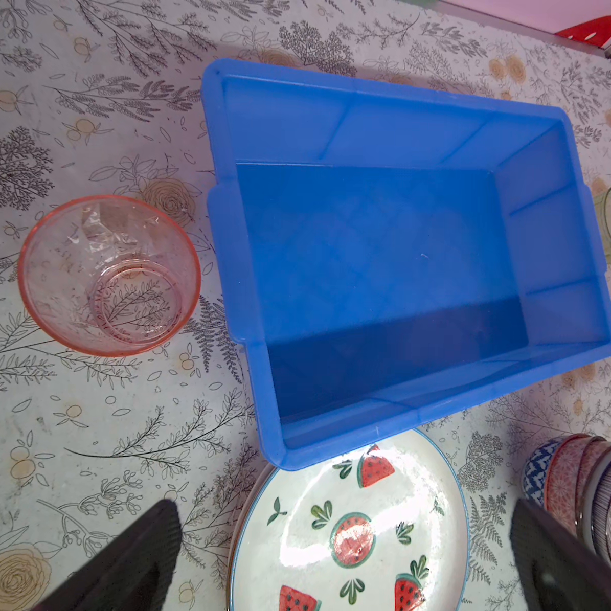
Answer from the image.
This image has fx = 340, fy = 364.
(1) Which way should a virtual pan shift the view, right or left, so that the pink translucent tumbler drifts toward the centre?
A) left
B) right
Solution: A)
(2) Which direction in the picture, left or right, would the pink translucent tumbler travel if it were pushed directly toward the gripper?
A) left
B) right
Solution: B)
